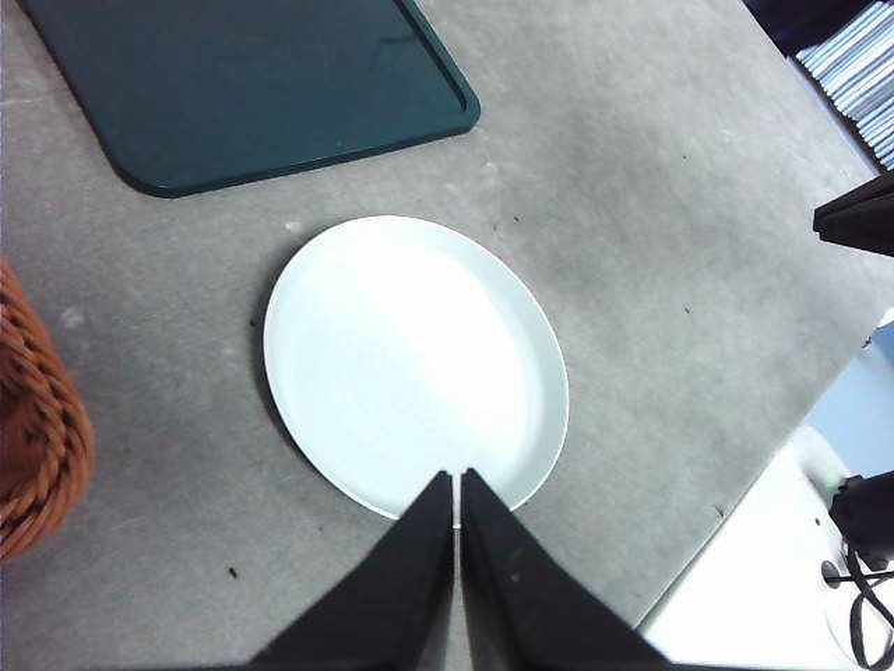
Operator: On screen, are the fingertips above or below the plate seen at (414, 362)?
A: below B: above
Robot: A
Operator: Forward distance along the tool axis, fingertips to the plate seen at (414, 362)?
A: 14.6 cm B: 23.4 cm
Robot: B
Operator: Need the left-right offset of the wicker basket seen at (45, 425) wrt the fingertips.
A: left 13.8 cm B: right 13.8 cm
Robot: A
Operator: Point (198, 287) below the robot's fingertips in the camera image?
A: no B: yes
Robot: A
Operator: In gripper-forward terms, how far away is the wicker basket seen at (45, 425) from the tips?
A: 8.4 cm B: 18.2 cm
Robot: A
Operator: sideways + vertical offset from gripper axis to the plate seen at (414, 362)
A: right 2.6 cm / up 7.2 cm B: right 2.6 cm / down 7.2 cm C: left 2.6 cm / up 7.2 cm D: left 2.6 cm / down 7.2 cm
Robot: D
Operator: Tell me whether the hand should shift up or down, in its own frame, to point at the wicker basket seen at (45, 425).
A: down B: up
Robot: A
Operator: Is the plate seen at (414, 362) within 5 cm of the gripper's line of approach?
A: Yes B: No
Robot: B
